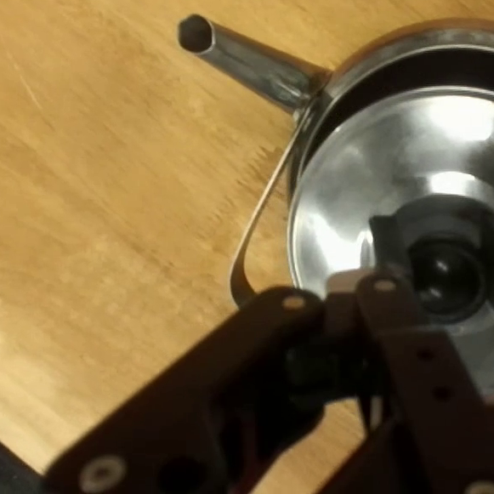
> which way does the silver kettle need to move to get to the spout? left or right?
left
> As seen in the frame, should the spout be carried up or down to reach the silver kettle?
down
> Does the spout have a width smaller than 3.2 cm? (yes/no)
yes
